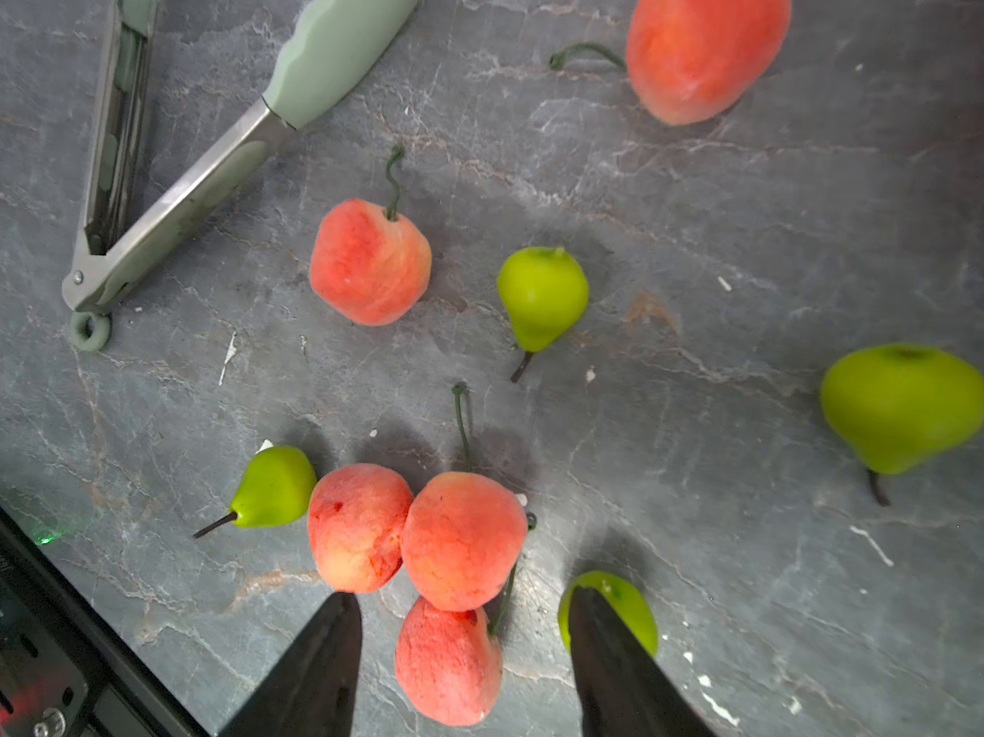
Q1. If a detector's box for the peach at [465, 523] landed squarely on the pear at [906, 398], is the box displaced to the right or left of where it belongs?
A: right
B: left
A1. A

Q2. As a shutter curtain closes across the frame starting from the right, which is hidden last, the peach or the pear?
A: the pear
B: the peach
A2. B

Q3. If objects in the photo were listed from top to bottom, which of the pear or the peach would come earlier?
A: the pear
B: the peach
A3. A

